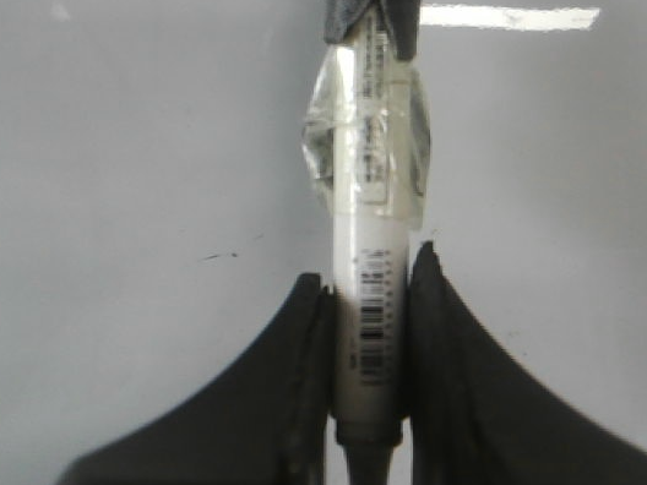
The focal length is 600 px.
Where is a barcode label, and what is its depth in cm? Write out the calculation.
Pixel: (375, 260)
Edges: (375, 250), (375, 383)
Size in pixels = 383 - 250 = 133 px
Actual size ≈ 2.3 cm
Distance = focal length * actual size / size in pixels = 600 * 2.3 / 133 = 10.4 cm
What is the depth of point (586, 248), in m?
0.180
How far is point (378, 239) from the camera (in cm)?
10.8
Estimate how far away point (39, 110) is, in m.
0.168
